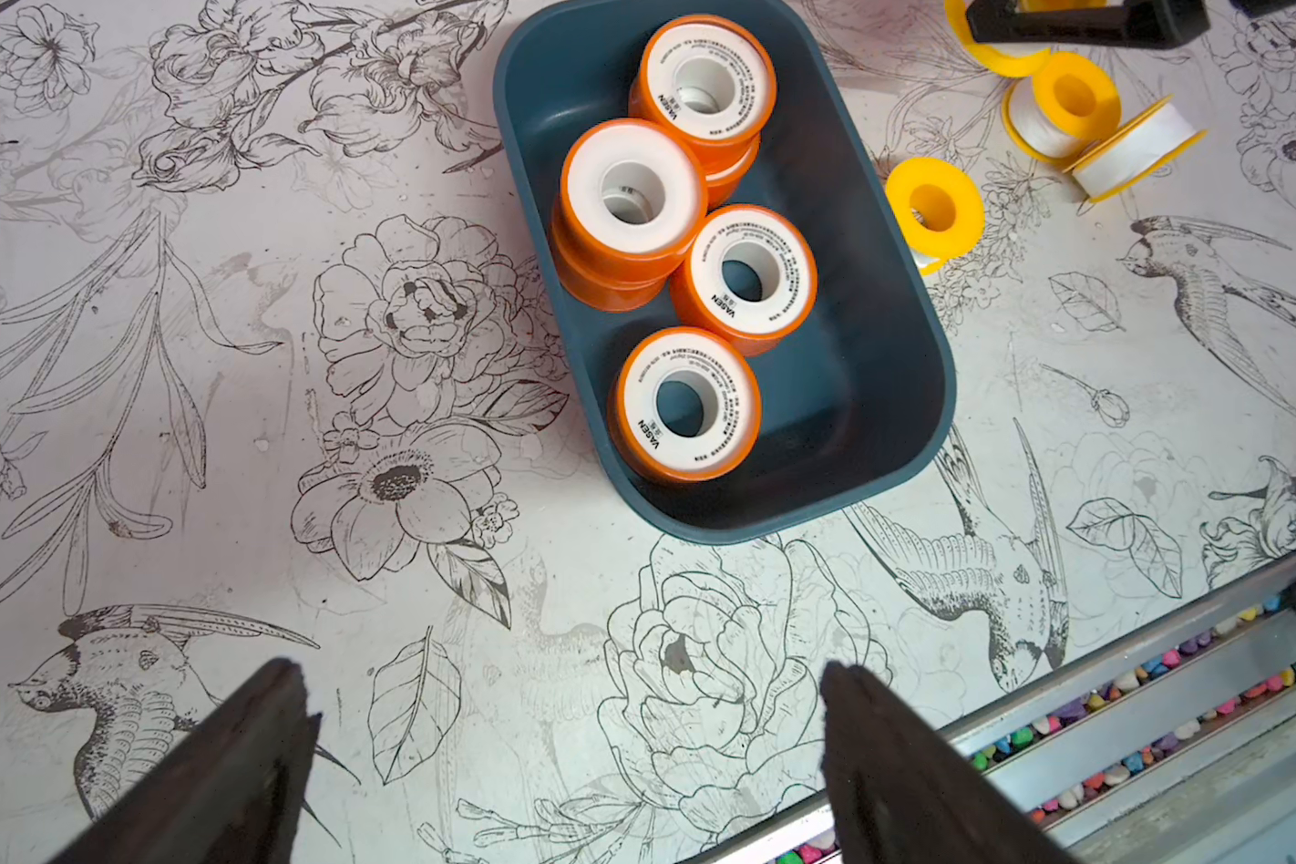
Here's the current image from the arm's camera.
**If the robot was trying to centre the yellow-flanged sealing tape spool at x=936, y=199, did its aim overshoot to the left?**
yes

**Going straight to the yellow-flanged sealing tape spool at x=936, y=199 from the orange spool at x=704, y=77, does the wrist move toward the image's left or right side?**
right

